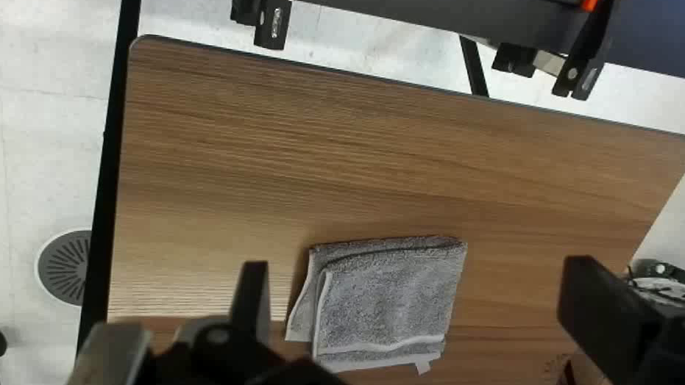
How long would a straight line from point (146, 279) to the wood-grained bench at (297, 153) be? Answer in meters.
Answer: 0.203 m
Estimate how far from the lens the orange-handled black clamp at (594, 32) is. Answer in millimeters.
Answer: 478 mm
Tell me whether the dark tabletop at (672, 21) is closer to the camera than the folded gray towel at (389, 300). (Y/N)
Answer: Y
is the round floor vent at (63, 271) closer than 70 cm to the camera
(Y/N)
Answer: N
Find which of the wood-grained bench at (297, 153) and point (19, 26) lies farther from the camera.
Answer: point (19, 26)
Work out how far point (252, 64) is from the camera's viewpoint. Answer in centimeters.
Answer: 46.5 cm
